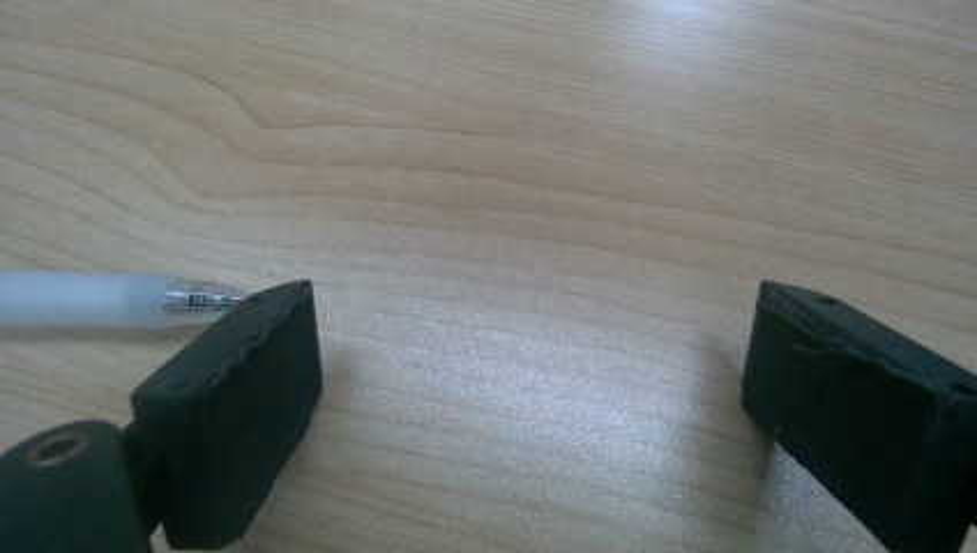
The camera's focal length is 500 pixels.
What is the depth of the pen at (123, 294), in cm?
10.4
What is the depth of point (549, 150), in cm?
13.0
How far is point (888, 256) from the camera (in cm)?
11.5
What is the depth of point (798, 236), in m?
0.12
